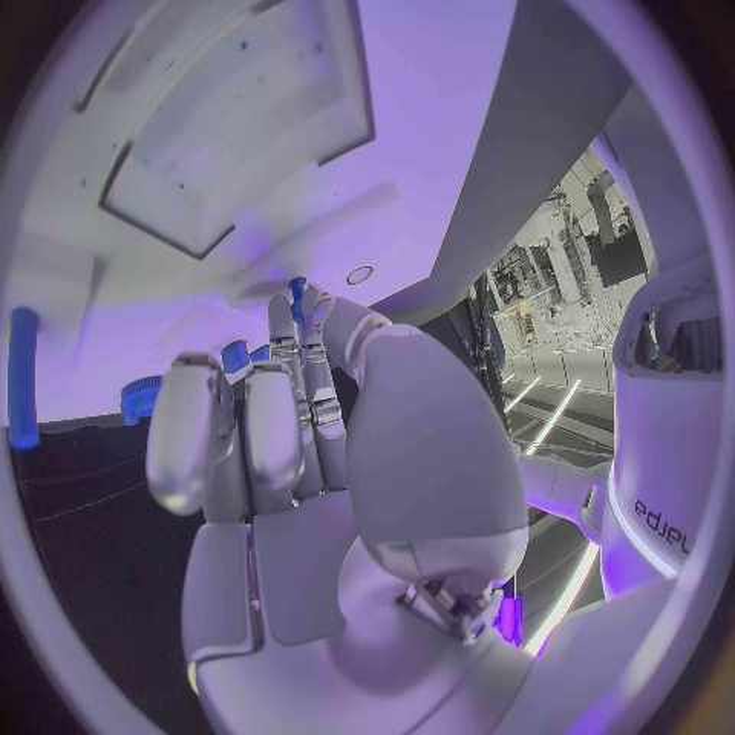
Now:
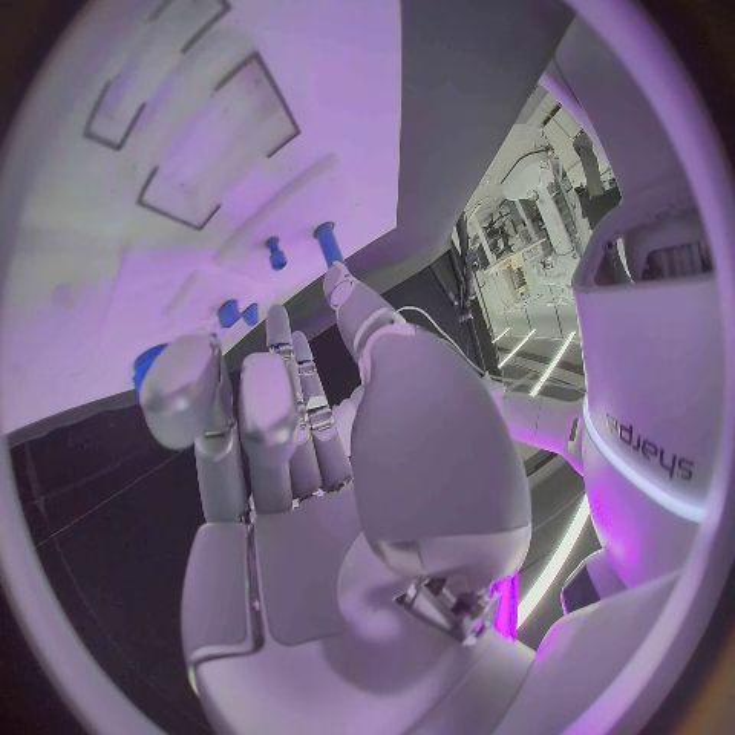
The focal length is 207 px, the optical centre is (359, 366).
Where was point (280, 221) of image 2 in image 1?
[311, 259]
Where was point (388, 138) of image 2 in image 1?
[453, 178]
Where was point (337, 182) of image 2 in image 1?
[386, 221]
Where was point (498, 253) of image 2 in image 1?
[507, 299]
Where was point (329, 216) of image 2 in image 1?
[369, 260]
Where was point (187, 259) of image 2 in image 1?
[185, 291]
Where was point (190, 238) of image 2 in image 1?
[186, 266]
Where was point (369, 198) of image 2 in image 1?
[414, 244]
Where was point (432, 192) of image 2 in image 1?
[473, 243]
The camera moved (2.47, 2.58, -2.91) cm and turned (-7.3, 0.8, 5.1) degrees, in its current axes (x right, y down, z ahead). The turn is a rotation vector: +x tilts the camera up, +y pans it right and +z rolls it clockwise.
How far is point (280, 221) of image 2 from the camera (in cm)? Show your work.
Match in image 1: (311, 259)
Lens distortion: too large to triangulate
Depth by eye ≈ 13.4 cm
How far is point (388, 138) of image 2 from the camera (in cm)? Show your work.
Match in image 1: (453, 178)
Lens distortion: too large to triangulate
Depth by eye ≈ 11.2 cm
